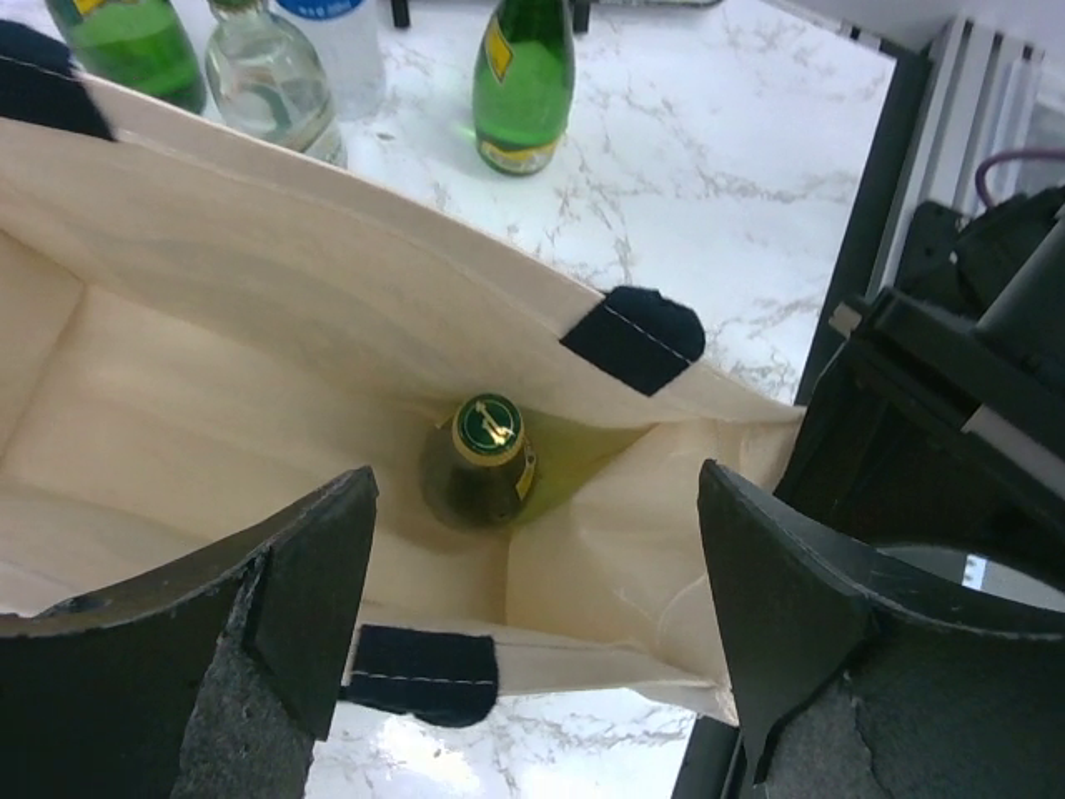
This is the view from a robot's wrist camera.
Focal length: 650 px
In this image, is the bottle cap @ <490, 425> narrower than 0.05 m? yep
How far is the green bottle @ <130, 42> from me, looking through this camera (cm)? 39.3 cm
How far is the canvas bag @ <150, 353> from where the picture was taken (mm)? 419 mm
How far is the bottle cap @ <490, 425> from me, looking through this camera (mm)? 253 mm
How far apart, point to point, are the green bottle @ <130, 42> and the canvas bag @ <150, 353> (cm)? 19.0 cm
